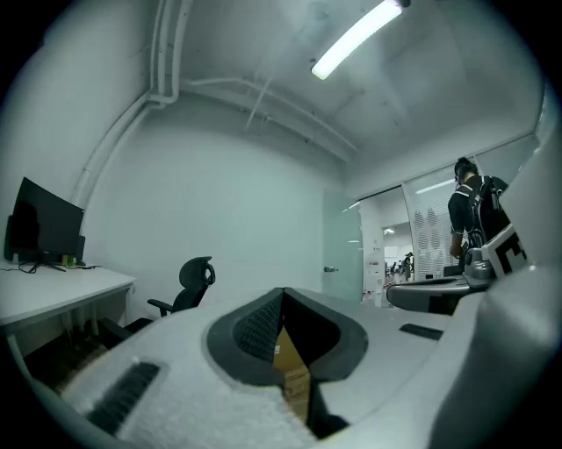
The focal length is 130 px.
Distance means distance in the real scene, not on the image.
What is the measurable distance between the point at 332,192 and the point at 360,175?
0.88 meters

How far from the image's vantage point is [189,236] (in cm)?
127.8

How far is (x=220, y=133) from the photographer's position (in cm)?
167.4

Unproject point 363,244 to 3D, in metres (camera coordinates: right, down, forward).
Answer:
(1.724, 0.413, 2.545)

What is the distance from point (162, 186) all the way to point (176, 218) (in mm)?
439

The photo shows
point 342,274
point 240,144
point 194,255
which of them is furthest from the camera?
point 342,274

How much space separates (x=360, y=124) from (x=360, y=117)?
0.586ft

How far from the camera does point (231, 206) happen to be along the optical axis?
5.193 feet

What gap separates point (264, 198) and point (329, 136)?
6.916 feet

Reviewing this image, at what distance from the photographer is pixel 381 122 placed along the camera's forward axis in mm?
1892

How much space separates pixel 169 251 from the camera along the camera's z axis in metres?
1.14

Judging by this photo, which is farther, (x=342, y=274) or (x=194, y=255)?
(x=342, y=274)

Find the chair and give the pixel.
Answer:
(189, 285)

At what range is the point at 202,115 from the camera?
1561 millimetres

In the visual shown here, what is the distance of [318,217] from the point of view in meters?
2.27

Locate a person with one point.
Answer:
(467,212)

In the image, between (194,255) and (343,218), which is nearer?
(194,255)

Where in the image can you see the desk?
(61,294)

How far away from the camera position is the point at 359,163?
2.66 metres

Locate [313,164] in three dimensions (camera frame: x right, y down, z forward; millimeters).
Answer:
(660, -1255, 2556)
